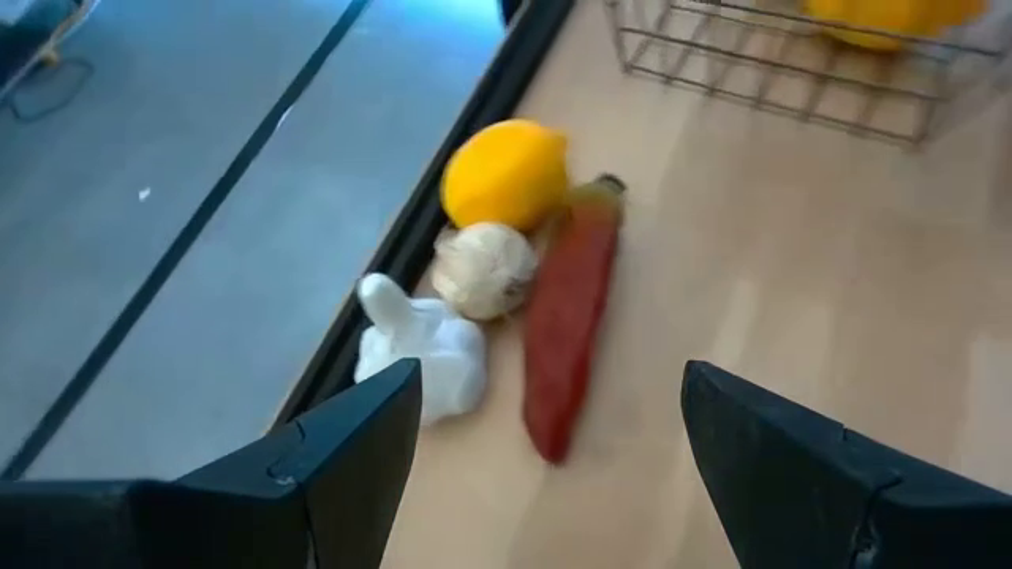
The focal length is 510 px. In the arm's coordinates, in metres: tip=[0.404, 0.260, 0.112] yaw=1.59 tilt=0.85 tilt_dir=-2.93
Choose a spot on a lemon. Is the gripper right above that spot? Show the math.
Lemon: at (503, 188)
Spot straight below the gripper: (598, 462)
Gap right in the picture: about -0.031 m
Gap up in the picture: about 0.118 m
Picture right, in the arm's axes = (cos(yaw), sin(yaw)) = (cos(1.59), sin(1.59)) = (-0.019, 1.000)
Picture up, in the arm's axes = (-sin(yaw), cos(yaw)) = (-1.000, -0.019)
Move = gap right * picture right + gap up * picture up = -0.031 * (-0.019, 1.000) + 0.118 * (-1.000, -0.019) = (-0.117, -0.033) m
Goal = tip + move = (0.404, 0.260) + (-0.117, -0.033) = (0.287, 0.227) m
Distance to move = sqrt((-0.117)^2 + (-0.033)^2) = 0.122 m
Lined up (within 0.02 m)? 0.122 >= 0.02, so no
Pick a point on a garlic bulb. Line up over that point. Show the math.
Garlic bulb: at (486, 260)
Spot straight below the gripper: (598, 462)
Gap right in the picture: about -0.038 m
Gap up in the picture: about 0.081 m
Picture right, in the arm's axes = (cos(yaw), sin(yaw)) = (cos(1.59), sin(1.59)) = (-0.019, 1.000)
Picture up, in the arm's axes = (-sin(yaw), cos(yaw)) = (-1.000, -0.019)
Move = gap right * picture right + gap up * picture up = -0.038 * (-0.019, 1.000) + 0.081 * (-1.000, -0.019) = (-0.080, -0.040) m
Goal = tip + move = (0.404, 0.260) + (-0.080, -0.040) = (0.324, 0.220) m
Distance to move = sqrt((-0.080)^2 + (-0.040)^2) = 0.089 m
Already lined up (within 0.02 m)? 0.089 >= 0.02, so no
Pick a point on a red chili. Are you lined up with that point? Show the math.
Red chili: at (566, 301)
Spot straight below the gripper: (598, 462)
Gap right in the picture: about -0.006 m
Gap up in the picture: about 0.062 m
Picture right, in the arm's axes = (cos(yaw), sin(yaw)) = (cos(1.59), sin(1.59)) = (-0.019, 1.000)
Picture up, in the arm's axes = (-sin(yaw), cos(yaw)) = (-1.000, -0.019)
Move = gap right * picture right + gap up * picture up = -0.006 * (-0.019, 1.000) + 0.062 * (-1.000, -0.019) = (-0.062, -0.007) m
Goal = tip + move = (0.404, 0.260) + (-0.062, -0.007) = (0.342, 0.253) m
Distance to move = sqrt((-0.062)^2 + (-0.007)^2) = 0.062 m
Lined up (within 0.02 m)? 0.062 >= 0.02, so no
